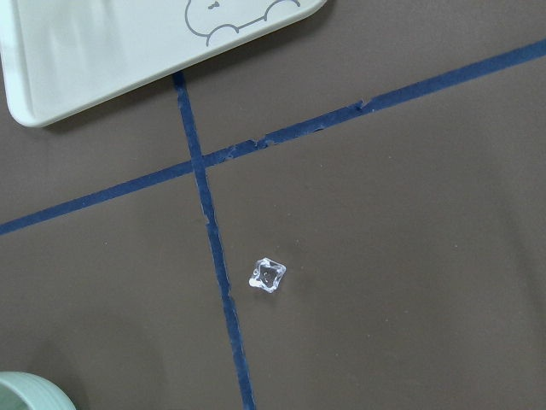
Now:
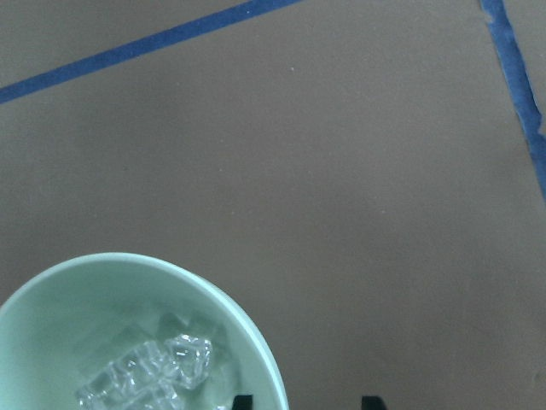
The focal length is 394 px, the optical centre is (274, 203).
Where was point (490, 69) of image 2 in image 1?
[205, 253]
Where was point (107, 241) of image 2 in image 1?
[15, 341]
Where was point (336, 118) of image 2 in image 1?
[128, 276]
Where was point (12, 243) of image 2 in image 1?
out of view
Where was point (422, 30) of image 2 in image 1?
[172, 224]
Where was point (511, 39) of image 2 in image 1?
[216, 235]
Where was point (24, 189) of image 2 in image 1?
out of view
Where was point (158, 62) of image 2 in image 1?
[37, 232]
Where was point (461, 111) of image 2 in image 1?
[190, 278]
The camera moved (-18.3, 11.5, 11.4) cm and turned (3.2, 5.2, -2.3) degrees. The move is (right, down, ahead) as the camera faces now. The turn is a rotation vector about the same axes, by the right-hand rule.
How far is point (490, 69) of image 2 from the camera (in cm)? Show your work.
Same point in image 1: (205, 253)
Lens distortion: small
Without the rotation = (205, 253) rotated by (-3.2, -5.2, 2.3) degrees = (164, 273)
Disparity in x = 164 - 490 = -326 px
Pixels from centre = 164 - 274 = -110 px
Depth = (focal length · move right - pixels from centre · move ahead) / disparity = (394 · (-18.3) - (-110) · 11.4) / (-326) = (-7210.2 - (-1254)) / (-326) = -5956.2 / (-326) = 18.3 cm
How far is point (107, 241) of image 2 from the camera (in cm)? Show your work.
Same point in image 1: (15, 341)
Lens distortion: small
Without the rotation = (15, 341) rotated by (-3.2, -5.2, 2.3) degrees = (-53, 365)
Disparity in x = -53 - 107 = -160 px
Pixels from centre = -53 - 274 = -327 px
Depth = (focal length · move right - pixels from centre · move ahead) / disparity = (394 · (-18.3) - (-327) · 11.4) / (-160) = (-7210.2 - (-3727.8)) / (-160) = -3482.4 / (-160) = 21.8 cm
